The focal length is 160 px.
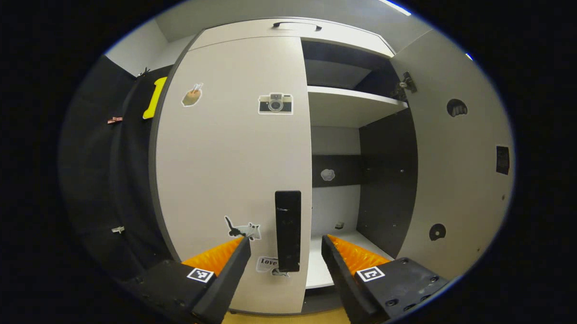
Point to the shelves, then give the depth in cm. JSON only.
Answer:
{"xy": [352, 104], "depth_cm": 28.7}

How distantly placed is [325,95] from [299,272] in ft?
1.19

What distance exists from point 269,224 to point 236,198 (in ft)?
0.20

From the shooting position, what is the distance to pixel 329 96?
255 mm

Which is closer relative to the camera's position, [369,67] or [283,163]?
[283,163]

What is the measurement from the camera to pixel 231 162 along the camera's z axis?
198 mm

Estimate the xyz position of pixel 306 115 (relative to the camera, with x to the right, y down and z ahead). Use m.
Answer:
(0.024, -0.073, 0.204)

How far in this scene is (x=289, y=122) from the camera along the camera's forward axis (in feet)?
0.67

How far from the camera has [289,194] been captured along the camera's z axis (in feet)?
0.55

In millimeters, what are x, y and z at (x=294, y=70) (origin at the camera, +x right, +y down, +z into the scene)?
(10, -164, 205)

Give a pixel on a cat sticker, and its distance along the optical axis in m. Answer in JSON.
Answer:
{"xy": [243, 229], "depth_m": 0.198}

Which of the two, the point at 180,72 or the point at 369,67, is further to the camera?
the point at 369,67

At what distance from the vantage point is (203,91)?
195mm

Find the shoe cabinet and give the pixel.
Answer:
(248, 32)

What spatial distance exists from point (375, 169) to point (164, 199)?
0.53 m

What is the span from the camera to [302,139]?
0.667ft

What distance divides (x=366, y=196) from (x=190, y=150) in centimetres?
52.5

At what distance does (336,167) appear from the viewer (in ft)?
1.73

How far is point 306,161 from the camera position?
0.20m
